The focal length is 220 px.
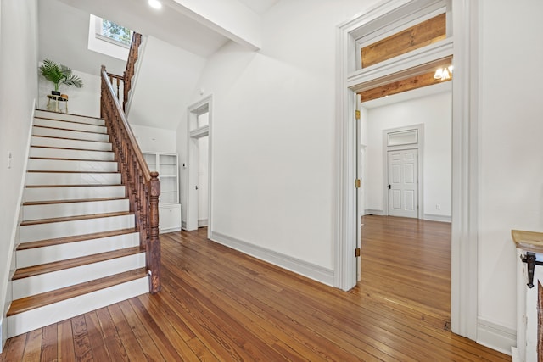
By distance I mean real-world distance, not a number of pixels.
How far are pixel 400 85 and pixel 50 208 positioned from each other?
235 inches

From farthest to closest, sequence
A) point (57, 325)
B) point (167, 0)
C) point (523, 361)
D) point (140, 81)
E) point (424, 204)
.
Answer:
point (424, 204) → point (140, 81) → point (167, 0) → point (57, 325) → point (523, 361)

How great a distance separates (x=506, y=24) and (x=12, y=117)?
12.2ft

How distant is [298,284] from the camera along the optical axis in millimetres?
2422

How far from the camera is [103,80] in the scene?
14.3 ft

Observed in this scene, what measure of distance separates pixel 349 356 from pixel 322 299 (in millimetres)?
680

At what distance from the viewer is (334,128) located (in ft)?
7.75

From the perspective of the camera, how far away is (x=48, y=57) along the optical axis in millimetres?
4766

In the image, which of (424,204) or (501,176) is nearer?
(501,176)

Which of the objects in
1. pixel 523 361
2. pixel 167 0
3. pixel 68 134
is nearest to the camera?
pixel 523 361

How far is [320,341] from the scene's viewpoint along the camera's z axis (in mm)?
1565

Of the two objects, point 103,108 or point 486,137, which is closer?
point 486,137

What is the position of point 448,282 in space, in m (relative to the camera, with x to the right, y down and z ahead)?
(1.87, 1.08, 2.37)

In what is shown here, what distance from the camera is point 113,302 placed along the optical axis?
2031 mm

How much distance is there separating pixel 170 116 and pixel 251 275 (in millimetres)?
4037

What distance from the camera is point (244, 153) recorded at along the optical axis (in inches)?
139

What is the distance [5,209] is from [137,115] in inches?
142

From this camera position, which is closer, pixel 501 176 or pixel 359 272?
pixel 501 176

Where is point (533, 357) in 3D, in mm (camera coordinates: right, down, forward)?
(1420, 958, 1212)

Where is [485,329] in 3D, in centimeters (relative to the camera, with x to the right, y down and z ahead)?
(144, 100, 151)

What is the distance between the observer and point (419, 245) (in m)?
3.66

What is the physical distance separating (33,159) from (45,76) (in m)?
3.03

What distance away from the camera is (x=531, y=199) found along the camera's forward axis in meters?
1.38
